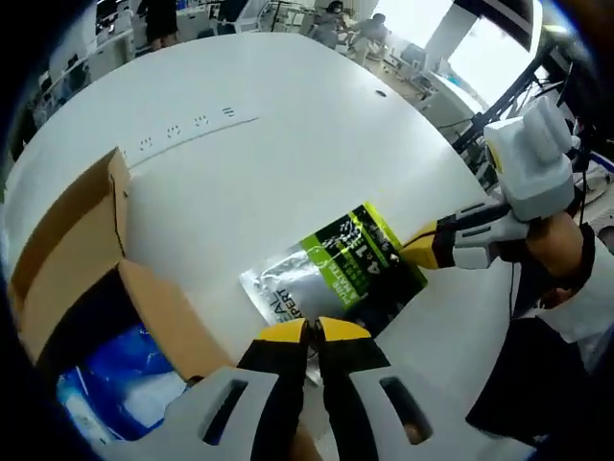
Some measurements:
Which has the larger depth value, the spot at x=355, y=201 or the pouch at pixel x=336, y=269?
The spot at x=355, y=201.
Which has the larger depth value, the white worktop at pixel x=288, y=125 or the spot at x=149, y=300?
The white worktop at pixel x=288, y=125.
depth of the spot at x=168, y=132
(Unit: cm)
19.7 centimeters.
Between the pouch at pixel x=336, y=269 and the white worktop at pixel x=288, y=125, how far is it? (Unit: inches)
8.0 inches.
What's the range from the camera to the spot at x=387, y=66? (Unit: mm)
2882 millimeters.
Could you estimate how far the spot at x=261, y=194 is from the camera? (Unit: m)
0.199 meters.
